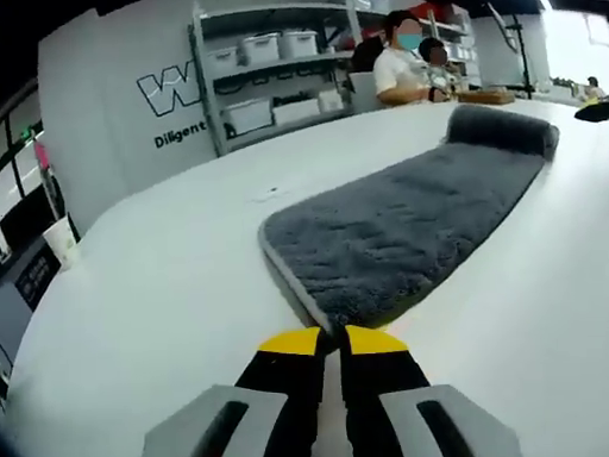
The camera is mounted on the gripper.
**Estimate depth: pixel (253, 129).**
211.7 cm.

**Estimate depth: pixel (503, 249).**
14.0 cm.

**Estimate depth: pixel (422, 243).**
16.0 cm.

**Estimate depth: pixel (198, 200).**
42.4 cm.

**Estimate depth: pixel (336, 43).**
245.1 cm.

